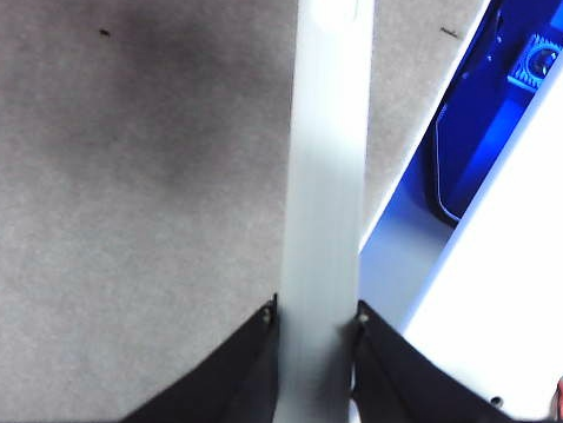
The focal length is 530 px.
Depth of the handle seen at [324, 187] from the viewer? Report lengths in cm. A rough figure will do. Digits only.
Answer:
11
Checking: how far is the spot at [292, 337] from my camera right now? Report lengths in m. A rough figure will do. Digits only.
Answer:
0.12
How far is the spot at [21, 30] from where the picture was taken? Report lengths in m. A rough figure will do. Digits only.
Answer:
0.27
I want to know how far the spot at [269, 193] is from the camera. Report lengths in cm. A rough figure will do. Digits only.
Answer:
26
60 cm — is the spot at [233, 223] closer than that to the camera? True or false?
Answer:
true
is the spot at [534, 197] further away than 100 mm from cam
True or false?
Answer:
true
